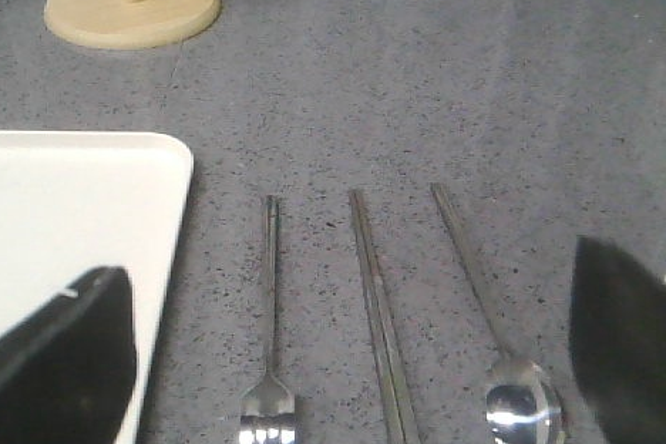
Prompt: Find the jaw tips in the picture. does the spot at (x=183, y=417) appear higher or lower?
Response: lower

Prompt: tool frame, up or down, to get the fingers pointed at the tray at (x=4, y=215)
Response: down

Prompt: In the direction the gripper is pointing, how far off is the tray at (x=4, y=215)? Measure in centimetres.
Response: 27

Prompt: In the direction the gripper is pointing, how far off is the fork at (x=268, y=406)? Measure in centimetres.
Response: 15

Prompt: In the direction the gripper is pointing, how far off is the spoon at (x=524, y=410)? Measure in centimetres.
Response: 16

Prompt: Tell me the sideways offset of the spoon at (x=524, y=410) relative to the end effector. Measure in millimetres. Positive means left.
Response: -78

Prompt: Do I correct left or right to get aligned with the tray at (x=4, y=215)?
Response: left

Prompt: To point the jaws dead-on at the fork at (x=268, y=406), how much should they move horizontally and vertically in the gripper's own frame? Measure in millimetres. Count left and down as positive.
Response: 38, 156

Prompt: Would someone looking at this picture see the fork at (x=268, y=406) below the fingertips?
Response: yes

